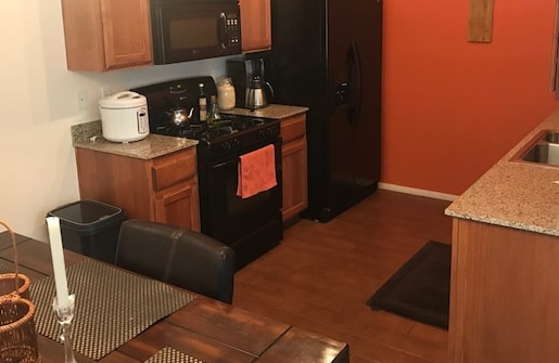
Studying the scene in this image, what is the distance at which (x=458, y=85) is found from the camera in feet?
15.6

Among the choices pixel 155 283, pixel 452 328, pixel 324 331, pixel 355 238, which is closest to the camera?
pixel 155 283

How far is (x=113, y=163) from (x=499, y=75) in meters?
2.95

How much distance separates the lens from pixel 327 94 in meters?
4.34

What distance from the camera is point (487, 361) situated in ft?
7.27

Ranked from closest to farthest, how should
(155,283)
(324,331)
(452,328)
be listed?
(155,283) → (452,328) → (324,331)

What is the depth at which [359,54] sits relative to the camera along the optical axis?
4.61 m

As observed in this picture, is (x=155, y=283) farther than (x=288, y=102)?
No

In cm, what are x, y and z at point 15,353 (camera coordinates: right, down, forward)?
(-60, 39, 137)

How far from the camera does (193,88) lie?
4.08m

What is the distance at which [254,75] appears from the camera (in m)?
4.50

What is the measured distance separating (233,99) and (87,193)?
1.39m

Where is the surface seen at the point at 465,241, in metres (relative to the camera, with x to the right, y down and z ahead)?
(0.66, 0.21, 2.16)

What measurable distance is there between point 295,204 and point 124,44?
5.90ft

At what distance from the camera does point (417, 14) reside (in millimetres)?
4792

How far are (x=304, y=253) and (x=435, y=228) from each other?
1057 millimetres

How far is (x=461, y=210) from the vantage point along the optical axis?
7.04ft

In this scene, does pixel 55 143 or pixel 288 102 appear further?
pixel 288 102

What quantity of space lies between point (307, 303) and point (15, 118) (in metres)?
1.85

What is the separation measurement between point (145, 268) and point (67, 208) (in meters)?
1.50

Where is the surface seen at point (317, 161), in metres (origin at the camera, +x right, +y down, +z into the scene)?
(0.28, -0.15, 4.53)

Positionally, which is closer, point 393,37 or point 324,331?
point 324,331

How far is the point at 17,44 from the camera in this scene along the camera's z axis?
3.01 metres
